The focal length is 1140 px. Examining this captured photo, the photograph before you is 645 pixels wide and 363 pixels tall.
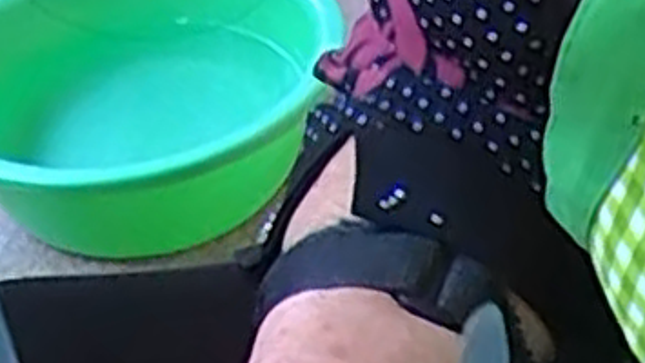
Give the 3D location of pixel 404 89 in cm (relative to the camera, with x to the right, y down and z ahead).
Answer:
(2.3, -2.6, 33.2)

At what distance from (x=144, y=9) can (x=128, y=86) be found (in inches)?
4.01

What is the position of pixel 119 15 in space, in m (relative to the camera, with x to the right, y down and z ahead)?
(-0.194, -0.159, 1.081)

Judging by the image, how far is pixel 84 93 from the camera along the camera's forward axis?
1.005m

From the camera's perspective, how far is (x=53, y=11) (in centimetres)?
106.1

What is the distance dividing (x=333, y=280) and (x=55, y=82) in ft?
2.515

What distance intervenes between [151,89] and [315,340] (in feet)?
2.571

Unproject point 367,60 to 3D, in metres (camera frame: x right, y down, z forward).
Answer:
(0.013, -0.036, 0.347)

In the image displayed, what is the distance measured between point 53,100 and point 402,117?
707 mm

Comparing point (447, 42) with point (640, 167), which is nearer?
point (640, 167)

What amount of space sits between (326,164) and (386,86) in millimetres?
30

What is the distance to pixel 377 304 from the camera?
27.2 centimetres

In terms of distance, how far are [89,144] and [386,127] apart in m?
0.658

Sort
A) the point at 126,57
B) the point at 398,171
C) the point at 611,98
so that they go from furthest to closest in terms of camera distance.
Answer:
1. the point at 126,57
2. the point at 398,171
3. the point at 611,98

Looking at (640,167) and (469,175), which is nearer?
(640,167)

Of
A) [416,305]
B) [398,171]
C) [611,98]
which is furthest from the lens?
[398,171]

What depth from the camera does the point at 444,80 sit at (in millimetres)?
330

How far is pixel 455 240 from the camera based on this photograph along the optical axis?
0.294 m

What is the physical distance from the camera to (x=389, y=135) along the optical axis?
1.057 ft

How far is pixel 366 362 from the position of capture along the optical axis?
0.838ft

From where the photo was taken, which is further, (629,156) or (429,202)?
(429,202)

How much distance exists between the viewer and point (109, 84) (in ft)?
3.349

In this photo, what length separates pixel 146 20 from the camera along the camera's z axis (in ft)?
3.555
